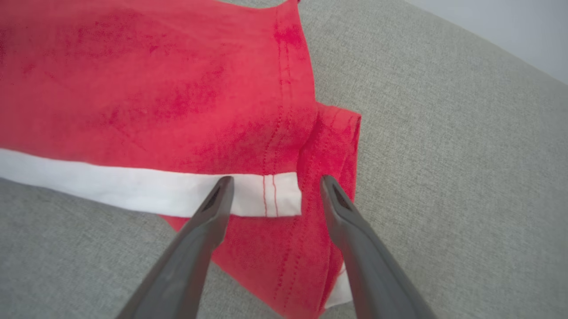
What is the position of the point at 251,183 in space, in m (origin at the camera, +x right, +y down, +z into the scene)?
(-0.015, 0.012, 0.107)

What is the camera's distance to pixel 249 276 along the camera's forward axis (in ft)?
0.328

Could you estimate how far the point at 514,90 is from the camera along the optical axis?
0.173 metres

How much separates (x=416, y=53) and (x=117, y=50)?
0.690ft

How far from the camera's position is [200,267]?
7.0 centimetres

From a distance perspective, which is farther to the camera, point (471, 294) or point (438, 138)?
point (438, 138)

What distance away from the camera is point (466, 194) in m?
0.131

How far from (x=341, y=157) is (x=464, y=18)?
1.138ft

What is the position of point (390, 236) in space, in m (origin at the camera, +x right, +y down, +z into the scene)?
(0.059, 0.043, 0.118)

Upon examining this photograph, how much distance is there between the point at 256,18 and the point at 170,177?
11.1cm

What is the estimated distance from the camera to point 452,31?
0.636ft

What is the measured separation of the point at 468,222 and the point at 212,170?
0.150 m

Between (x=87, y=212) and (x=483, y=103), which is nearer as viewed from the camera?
(x=87, y=212)

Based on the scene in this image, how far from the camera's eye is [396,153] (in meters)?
0.135

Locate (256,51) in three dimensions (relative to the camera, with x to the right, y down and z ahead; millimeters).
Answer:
(-15, -62, 126)

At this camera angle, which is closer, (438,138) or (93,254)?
(93,254)

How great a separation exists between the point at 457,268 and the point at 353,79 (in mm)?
131

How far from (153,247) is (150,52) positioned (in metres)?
0.109

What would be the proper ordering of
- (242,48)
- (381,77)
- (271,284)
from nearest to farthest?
(271,284) → (242,48) → (381,77)

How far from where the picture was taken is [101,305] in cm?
10.0

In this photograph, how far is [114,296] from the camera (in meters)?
0.101

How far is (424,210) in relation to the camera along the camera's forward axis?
0.125 meters

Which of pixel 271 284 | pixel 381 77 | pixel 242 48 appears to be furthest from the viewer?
pixel 381 77
